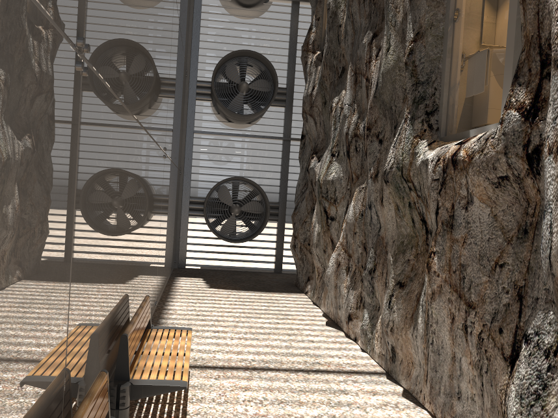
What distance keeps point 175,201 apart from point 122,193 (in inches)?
337

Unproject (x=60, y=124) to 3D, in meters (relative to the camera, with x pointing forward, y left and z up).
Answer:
(2.51, 0.96, 0.37)

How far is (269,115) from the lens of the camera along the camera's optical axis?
1541cm

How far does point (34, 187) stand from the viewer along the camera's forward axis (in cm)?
217

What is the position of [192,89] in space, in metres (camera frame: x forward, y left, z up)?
(15.00, 2.24, 3.12)

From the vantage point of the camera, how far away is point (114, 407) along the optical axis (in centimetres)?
413

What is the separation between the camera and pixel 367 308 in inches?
303

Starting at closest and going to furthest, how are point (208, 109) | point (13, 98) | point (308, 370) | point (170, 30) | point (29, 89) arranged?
point (13, 98) → point (29, 89) → point (308, 370) → point (170, 30) → point (208, 109)

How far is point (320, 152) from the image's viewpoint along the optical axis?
11625 mm

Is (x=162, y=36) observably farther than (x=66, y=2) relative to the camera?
Yes

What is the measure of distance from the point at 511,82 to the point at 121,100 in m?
2.99

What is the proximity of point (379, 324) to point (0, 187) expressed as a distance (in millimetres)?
5918

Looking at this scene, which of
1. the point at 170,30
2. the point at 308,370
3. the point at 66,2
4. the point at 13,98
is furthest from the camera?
the point at 170,30

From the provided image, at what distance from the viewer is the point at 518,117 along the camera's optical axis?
13.6ft

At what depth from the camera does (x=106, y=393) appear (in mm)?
3357

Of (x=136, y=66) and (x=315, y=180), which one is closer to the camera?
(x=136, y=66)

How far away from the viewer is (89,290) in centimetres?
340

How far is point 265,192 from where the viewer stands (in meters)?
13.9

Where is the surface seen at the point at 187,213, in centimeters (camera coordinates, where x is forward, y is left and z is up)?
(1504, 239, -11)

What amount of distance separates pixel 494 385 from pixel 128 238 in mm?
3201

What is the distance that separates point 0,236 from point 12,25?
68 cm

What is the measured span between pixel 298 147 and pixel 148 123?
9.54m

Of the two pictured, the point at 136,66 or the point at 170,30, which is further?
the point at 170,30
